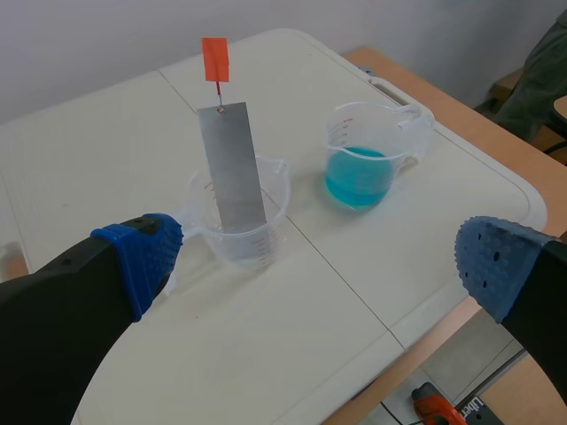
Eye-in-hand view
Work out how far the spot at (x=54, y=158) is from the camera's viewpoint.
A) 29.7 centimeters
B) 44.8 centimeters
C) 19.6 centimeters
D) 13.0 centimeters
B)
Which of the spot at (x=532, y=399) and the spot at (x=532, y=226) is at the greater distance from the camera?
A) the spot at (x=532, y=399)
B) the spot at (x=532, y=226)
A)
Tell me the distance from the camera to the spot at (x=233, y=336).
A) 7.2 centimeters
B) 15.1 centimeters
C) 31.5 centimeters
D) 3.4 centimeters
C)
